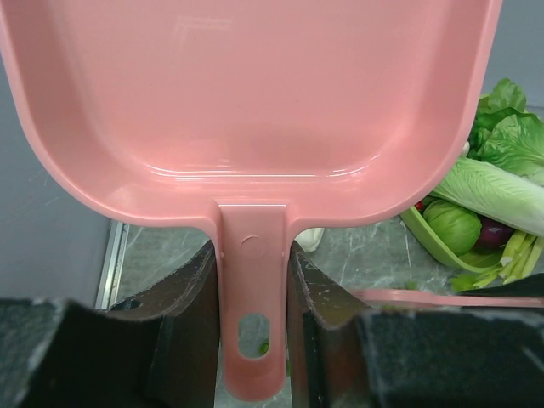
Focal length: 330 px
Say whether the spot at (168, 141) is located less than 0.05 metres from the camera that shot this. no
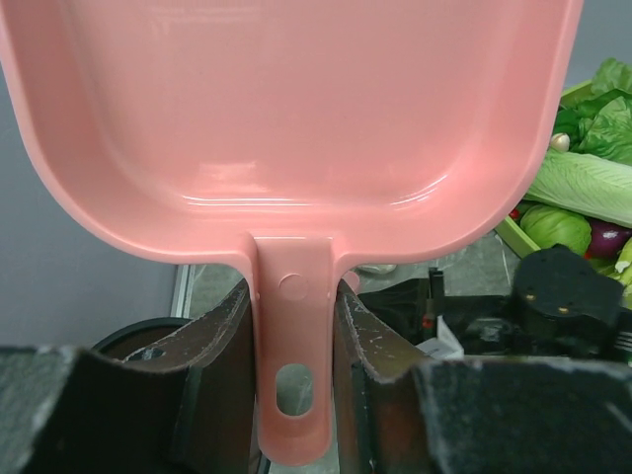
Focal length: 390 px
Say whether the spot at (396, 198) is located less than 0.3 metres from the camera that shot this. yes
